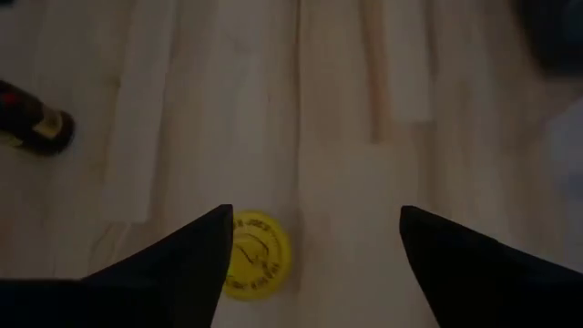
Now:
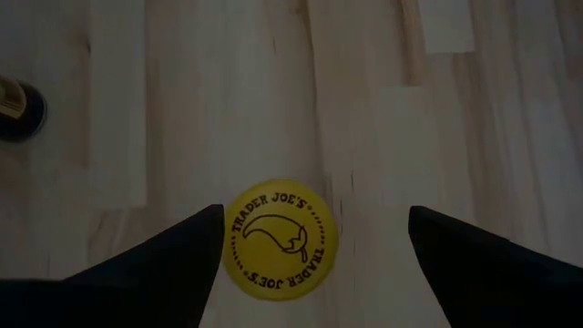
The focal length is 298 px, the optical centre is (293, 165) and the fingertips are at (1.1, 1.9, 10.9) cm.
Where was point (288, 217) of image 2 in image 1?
[256, 237]
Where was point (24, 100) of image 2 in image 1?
[60, 125]
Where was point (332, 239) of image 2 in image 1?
[287, 257]
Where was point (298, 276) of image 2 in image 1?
[258, 282]
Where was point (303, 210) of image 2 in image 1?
[268, 234]
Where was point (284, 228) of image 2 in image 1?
[252, 245]
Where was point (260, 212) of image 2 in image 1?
[237, 232]
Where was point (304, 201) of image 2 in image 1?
[269, 227]
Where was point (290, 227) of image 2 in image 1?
[257, 245]
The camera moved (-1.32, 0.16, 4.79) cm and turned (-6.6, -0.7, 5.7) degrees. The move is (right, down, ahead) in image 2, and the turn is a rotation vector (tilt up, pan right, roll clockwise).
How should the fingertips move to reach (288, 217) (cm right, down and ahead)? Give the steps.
In image 1: (256, 237)
Lens distortion: small
Corrected for the turn = (256, 237) rotated by (6.6, 0.7, -5.7) degrees = (266, 205)
Disparity in x = 266 - 288 = -22 px
Pixels from centre = 266 - 293 = -27 px
Depth = (focal length * move right - pixels from centre * move ahead) / disparity = (298 * (-1.32) - (-27) * 4.79) / (-22) = (-393.36 - (-129.33)) / (-22) = -264.03 / (-22) = 12.0 cm
Right of the camera = (x - centre x) * depth / focal length = (288 - 293) * 12.0 / 298 = -0.2 cm
Down from the camera = (y - centre y) * depth / focal length = (217 - 165) * 12.0 / 298 = 2.1 cm
From the fingertips = (right, down, depth) - fingertips = (-0.2, 2.1, 12.0) - (1.1, 1.9, 10.9) = (-1.3, 0.2, 1.1) cm
Between the fingers? maybe
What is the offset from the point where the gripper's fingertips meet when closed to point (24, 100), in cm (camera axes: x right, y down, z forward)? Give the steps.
In image 1: (60, 125)
Lens distortion: small
Corrected for the turn = (60, 125) rotated by (6.6, 0.7, -5.7) degrees = (57, 114)
Disparity in x = 57 - 24 = 33 px
Pixels from centre = 57 - 293 = -236 px
Depth = (focal length * move right - pixels from centre * move ahead) / disparity = (298 * (-1.32) - (-236) * 4.79) / 33 = (-393.36 - (-1130.44)) / 33 = 737.08 / 33 = 22.3 cm
Right of the camera: about -20.5 cm
Down from the camera: about -4.9 cm
From the fingertips = (right, down, depth) - fingertips = (-20.5, -4.9, 22.3) - (1.1, 1.9, 10.9) = (-21.6, -6.8, 11.4) cm
Between the fingers? no
